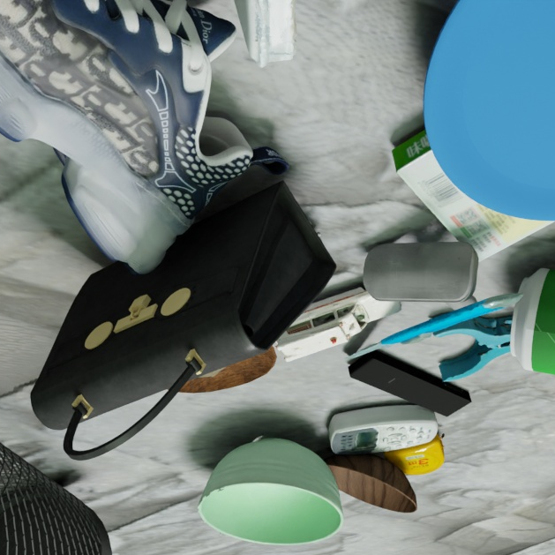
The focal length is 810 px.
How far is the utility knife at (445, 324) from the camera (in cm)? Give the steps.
Edges: (349, 356), (519, 298)
Real span across the view ≈ 14.8 cm
Span in the image = sqrt((519 - 349)^2 + (356 - 298)^2) = 180 px
Depth = focal length * real span / span in the image = 810 * 14.8 / 180 = 66.6 cm
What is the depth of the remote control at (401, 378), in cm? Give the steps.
Edges: (355, 359), (465, 406)
Real span across the view ≈ 11.8 cm
Span in the image = sqrt((465 - 355)^2 + (406 - 359)^2) = 120 px
Depth = focal length * real span / span in the image = 810 * 11.8 / 120 = 79.7 cm
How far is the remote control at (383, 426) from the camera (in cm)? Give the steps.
Edges: (328, 434), (437, 422)
Real span across the view ≈ 11.5 cm
Span in the image = sqrt((437 - 328)^2 + (434 - 422)^2) = 110 px
Depth = focal length * real span / span in the image = 810 * 11.5 / 110 = 84.7 cm
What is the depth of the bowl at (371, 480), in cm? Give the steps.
Edges: (325, 460), (415, 495)
Real span across the view ≈ 10.7 cm
Span in the image = sqrt((415 - 325)^2 + (495 - 460)^2) = 97 px
Depth = focal length * real span / span in the image = 810 * 10.7 / 97 = 89.4 cm
